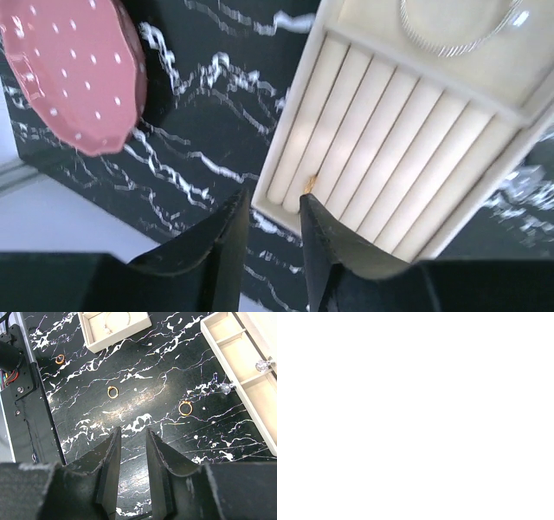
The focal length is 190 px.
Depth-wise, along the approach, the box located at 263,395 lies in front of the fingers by 10.8 cm.
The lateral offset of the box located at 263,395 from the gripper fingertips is 19.3 cm to the right.
